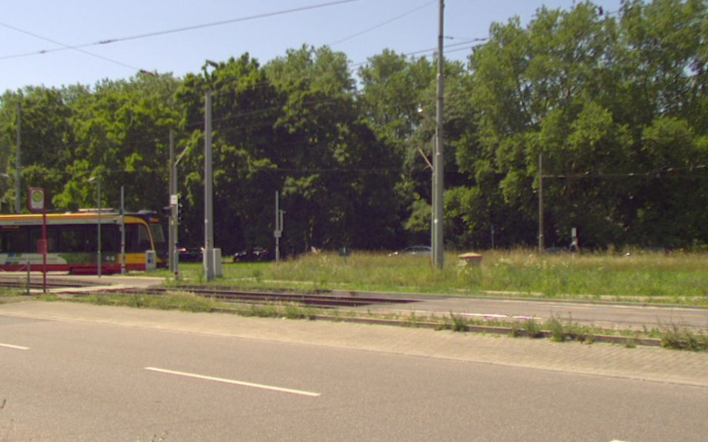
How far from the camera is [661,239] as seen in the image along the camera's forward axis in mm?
69443

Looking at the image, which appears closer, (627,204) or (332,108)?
(332,108)

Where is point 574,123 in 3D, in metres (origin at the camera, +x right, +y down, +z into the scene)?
(18.72, -8.09, 70.07)

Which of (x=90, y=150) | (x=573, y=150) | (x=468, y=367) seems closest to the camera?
(x=468, y=367)

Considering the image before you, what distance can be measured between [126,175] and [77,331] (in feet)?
182

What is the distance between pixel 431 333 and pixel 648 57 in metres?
66.8

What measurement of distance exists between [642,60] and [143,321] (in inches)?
2635

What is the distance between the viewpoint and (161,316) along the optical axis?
58.6 ft

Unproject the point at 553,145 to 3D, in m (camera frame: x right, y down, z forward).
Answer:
(17.18, -6.39, 71.09)

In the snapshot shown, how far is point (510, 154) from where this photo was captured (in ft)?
238

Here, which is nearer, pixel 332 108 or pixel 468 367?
pixel 468 367

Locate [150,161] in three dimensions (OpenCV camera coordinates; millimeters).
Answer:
(-16431, -4707, 62446)

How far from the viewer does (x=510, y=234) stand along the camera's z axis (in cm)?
7581

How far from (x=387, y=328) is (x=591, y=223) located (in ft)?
204

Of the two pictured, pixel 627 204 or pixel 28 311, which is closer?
pixel 28 311

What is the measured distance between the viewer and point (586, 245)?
241 ft

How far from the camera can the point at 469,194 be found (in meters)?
76.3

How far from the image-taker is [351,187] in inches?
2361

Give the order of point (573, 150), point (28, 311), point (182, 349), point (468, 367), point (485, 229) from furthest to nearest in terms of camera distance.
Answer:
point (485, 229)
point (573, 150)
point (28, 311)
point (182, 349)
point (468, 367)

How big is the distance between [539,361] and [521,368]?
0.73 metres

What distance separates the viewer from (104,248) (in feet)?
136

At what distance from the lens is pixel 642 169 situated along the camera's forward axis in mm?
71522

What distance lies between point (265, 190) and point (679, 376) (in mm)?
50749
